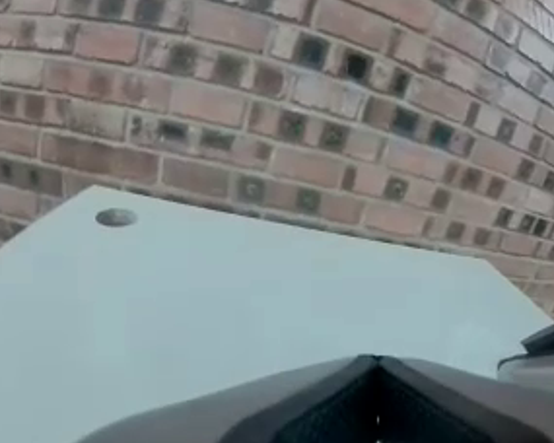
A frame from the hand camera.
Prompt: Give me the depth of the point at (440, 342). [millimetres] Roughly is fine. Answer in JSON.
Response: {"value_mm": 291}

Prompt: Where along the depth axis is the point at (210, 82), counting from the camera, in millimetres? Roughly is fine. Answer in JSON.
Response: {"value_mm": 441}

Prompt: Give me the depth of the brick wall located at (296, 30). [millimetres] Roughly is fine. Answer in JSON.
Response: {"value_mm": 403}

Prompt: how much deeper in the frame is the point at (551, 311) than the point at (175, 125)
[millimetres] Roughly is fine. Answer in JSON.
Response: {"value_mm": 175}

